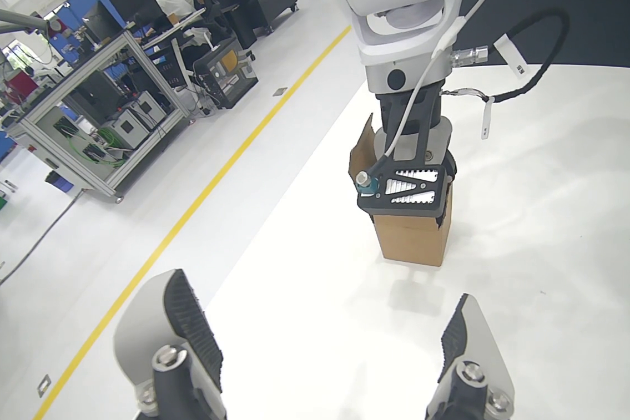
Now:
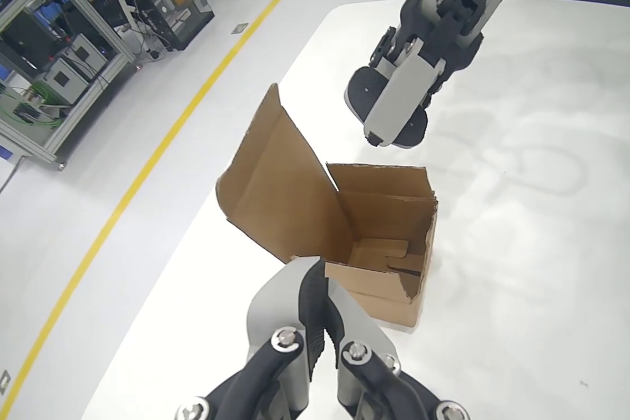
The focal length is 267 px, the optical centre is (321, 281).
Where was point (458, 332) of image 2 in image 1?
[459, 272]
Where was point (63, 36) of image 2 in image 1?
[128, 92]
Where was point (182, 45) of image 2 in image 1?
[230, 104]
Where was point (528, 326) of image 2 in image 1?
[505, 265]
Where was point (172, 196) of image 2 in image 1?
[217, 225]
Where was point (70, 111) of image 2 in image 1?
[132, 154]
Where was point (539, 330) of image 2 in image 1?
[512, 267]
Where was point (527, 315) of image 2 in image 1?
[504, 259]
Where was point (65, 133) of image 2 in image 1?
[125, 172]
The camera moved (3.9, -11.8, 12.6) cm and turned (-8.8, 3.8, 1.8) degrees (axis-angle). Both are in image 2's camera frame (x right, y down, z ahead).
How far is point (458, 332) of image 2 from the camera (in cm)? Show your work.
In image 1: (459, 272)
Lens distortion: small
With the camera's turn undone = (459, 272) rotated by (8.8, -3.8, -1.8) degrees = (439, 227)
Disparity in y = 227 - 332 = -105 px
Pixels from centre = 227 - 281 = -54 px
Depth = (focal length × move down - pixels from centre × move ahead) / disparity = (267 × (-11.8) - (-54) × 12.6) / (-105) = (-3150.6 - (-680.4)) / (-105) = -2470.2 / (-105) = 23.5 cm
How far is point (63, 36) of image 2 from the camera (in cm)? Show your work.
In image 1: (128, 92)
Lens distortion: too large to triangulate
Depth by eye ≈ 208.2 cm
